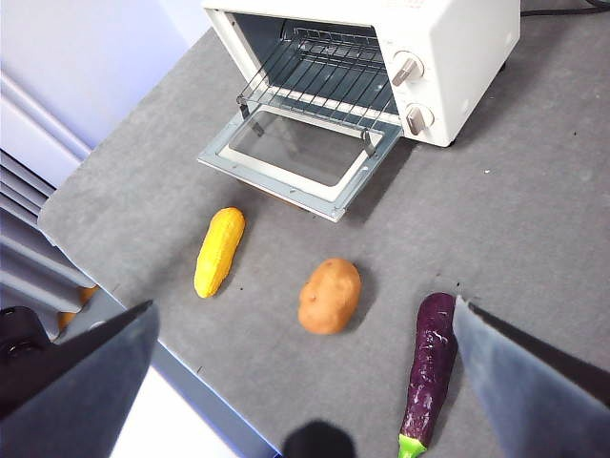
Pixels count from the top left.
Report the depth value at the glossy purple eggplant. Estimated at 16.2 in.
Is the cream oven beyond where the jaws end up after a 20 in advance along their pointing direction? No.
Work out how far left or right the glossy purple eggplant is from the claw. That's 4.5 in right.
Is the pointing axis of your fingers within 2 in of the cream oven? No.
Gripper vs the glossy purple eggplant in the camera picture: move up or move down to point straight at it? Down, toward the glossy purple eggplant.
